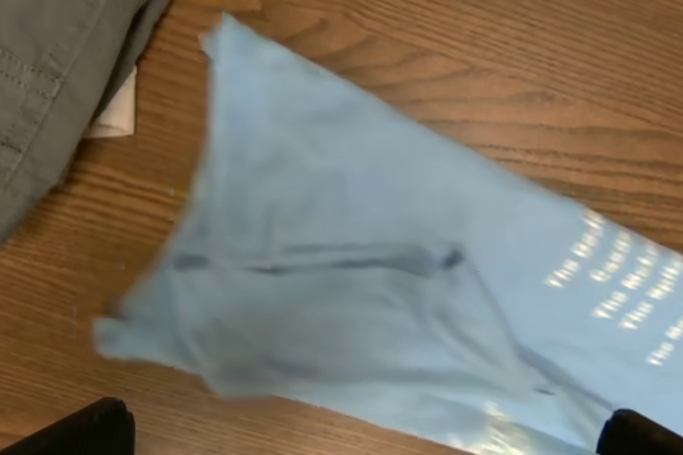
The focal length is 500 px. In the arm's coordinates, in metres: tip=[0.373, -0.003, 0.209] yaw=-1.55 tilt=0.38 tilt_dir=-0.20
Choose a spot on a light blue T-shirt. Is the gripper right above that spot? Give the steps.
Light blue T-shirt: pixel (384, 286)
Where the gripper would land: (338, 278)
Error right in the picture ≈ 0.027 m
Error up in the picture ≈ -0.005 m
Picture right, in the arm's axes = (cos(yaw), sin(yaw)) = (cos(-1.55), sin(-1.55)) = (0.021, -1.000)
Picture up, in the arm's axes = (-sin(yaw), cos(yaw)) = (1.000, 0.021)
Move = error right × picture right + error up × picture up = 0.027 × (0.021, -1.000) + (-0.005) × (1.000, 0.021) = (-0.004, -0.027) m
New position = tip + move = (0.373, -0.003) + (-0.004, -0.027) = (0.369, -0.030) m
Distance to move = √((-0.004)² + (-0.027)²) = 0.027 m
Lined up (within 0.02 m)? 0.027 ≥ 0.02, so no
